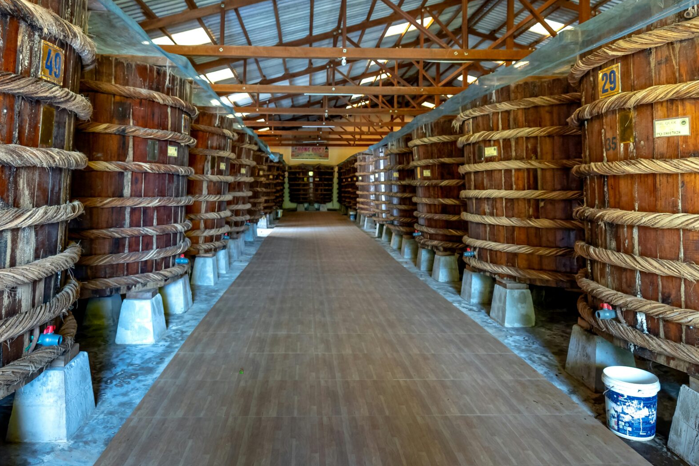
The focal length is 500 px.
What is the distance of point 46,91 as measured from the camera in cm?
254

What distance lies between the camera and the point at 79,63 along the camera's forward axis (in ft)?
10.3

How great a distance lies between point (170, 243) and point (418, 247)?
6484mm

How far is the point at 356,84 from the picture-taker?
21.0 metres

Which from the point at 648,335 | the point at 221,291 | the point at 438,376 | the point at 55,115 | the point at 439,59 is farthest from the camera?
the point at 439,59

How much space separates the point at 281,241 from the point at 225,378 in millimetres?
10642

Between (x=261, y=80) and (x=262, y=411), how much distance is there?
17.2 metres

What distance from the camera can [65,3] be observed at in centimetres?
280

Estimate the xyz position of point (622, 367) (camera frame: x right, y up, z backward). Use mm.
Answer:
(1875, -909, -3642)

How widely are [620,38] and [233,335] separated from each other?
14.5 feet

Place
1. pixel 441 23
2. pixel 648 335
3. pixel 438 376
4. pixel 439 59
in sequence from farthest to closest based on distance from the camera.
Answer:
pixel 441 23
pixel 439 59
pixel 438 376
pixel 648 335

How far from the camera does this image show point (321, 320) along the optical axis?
20.0ft

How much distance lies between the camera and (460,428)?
344 centimetres

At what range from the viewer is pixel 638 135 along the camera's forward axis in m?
3.38

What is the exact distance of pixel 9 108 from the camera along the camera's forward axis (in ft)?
7.85

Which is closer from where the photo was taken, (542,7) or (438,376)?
(438,376)

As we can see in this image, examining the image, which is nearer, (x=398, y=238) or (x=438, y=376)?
(x=438, y=376)

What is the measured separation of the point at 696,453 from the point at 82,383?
3795mm

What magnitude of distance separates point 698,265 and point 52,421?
4.01 meters

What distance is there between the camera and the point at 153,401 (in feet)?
12.1

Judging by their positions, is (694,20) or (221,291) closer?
(694,20)

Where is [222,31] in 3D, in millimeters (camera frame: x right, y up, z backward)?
(-3066, 4843, -11331)

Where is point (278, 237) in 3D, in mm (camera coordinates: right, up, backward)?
(-2303, -99, -15929)
